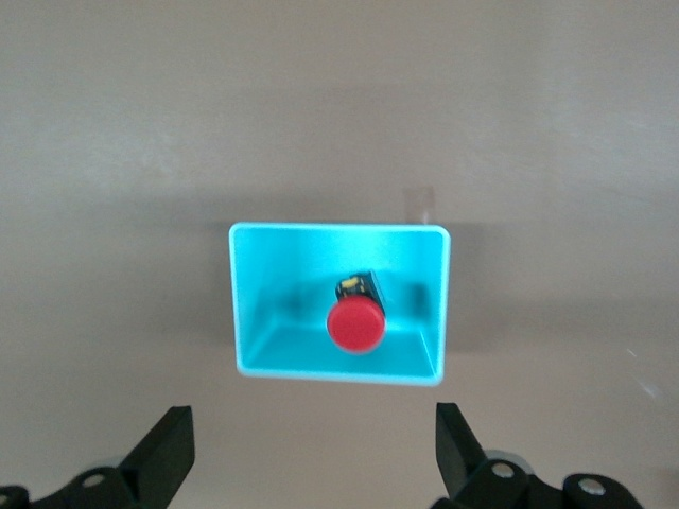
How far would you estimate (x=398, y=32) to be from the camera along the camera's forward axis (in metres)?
0.299

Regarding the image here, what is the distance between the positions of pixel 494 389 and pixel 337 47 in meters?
0.304

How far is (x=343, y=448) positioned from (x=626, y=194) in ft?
1.032

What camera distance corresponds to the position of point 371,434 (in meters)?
0.369

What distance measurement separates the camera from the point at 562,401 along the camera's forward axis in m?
0.344

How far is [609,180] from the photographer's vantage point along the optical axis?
305 mm

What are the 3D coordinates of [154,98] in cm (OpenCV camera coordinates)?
(-15.1, -12.9, 32.7)

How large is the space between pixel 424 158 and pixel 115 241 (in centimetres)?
27.1

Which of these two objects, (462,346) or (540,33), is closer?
(540,33)

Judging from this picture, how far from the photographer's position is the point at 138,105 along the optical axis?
1.081ft

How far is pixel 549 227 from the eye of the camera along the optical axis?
1.039ft

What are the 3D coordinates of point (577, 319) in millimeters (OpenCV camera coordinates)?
(189, 49, 329)

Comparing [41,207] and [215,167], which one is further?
[41,207]

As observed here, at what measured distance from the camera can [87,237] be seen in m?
0.357

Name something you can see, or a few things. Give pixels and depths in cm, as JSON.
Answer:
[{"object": "red-capped push button", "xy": [353, 325], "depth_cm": 26.8}]

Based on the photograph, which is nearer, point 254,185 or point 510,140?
point 510,140

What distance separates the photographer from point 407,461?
0.371m

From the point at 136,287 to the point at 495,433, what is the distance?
34.1 cm
